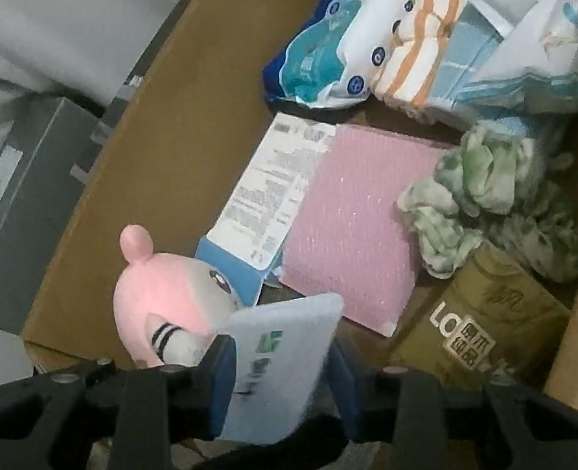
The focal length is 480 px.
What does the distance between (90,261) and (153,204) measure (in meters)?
0.06

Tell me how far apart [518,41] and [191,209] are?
229 mm

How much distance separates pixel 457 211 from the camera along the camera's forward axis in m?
0.21

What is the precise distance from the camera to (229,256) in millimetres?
329

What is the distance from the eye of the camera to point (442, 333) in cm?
20.4

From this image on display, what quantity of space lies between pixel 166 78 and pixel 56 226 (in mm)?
928

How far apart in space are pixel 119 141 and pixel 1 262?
92.4 centimetres

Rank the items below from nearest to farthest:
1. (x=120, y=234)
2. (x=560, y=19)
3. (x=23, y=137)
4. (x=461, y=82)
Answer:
(x=560, y=19) < (x=461, y=82) < (x=120, y=234) < (x=23, y=137)

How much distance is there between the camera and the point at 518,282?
0.634 ft

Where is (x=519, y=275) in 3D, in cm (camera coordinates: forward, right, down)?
(19.4, 10.0, 1.8)

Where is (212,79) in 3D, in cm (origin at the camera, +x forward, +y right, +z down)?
(31.6, -5.1, -10.6)

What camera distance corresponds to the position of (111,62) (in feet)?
4.00

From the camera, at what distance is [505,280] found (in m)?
0.20

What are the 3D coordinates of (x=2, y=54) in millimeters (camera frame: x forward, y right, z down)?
(998, -714, -450)

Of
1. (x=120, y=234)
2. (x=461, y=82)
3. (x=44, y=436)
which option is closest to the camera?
(x=44, y=436)

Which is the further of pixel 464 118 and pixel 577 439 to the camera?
pixel 464 118

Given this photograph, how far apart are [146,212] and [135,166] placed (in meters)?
0.03

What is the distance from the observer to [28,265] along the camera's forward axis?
1.05 meters

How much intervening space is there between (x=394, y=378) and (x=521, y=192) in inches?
5.74

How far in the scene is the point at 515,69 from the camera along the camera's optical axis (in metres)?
0.20

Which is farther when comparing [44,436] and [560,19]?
[560,19]

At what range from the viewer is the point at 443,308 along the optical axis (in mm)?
208

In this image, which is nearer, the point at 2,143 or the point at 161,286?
the point at 161,286
